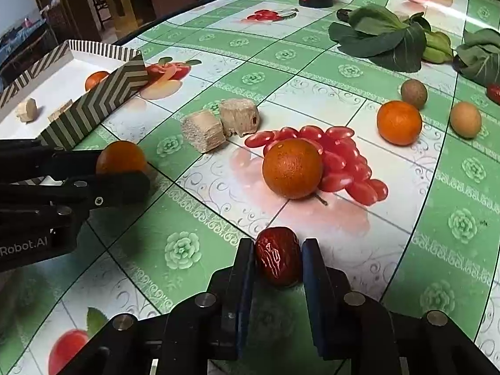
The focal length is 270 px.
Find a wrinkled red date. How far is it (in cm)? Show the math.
Location: (278, 255)
Edge pixels: (275, 227), (281, 286)
Apparent size = √((281 - 275)² + (286 - 227)²) = 59 px
Actual size ≈ 2.6 cm
Depth = focal length · actual size / apparent size = 270 · 2.6 / 59 = 11.9 cm
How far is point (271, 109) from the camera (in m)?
0.201
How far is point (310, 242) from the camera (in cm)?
11.6
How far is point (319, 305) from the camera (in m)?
0.076
